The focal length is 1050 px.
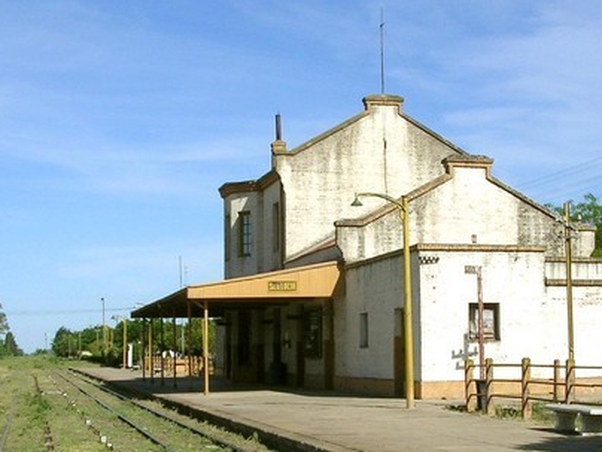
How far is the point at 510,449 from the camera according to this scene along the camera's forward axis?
50.8 ft

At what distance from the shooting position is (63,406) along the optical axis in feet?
112

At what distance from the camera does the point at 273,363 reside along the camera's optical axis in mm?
41351

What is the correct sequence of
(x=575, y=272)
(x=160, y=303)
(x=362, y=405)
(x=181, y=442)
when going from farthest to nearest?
1. (x=160, y=303)
2. (x=575, y=272)
3. (x=362, y=405)
4. (x=181, y=442)

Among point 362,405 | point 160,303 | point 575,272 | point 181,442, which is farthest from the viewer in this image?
point 160,303

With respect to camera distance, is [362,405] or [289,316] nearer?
[362,405]

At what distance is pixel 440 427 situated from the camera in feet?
64.4

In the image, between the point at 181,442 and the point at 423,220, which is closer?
the point at 181,442

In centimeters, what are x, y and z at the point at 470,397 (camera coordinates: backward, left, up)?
(-2411, -393, -398)

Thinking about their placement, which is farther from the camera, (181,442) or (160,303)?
(160,303)

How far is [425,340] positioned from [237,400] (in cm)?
658

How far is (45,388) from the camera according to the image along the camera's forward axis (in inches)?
1961

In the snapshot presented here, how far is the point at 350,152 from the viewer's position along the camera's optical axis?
41.4 metres

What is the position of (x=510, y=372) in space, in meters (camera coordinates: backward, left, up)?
(-29.06, -5.87, -4.09)

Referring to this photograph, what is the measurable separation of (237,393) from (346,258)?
6203 mm

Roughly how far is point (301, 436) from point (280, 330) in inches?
909

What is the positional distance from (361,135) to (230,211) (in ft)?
30.9

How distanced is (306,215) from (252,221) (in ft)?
20.9

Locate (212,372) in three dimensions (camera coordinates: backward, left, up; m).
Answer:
(-56.38, 4.75, -7.84)

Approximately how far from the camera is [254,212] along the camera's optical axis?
4693 cm

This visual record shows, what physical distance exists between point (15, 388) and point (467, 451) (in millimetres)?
39262

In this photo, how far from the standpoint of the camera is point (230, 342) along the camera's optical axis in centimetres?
4933

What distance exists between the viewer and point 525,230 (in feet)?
118
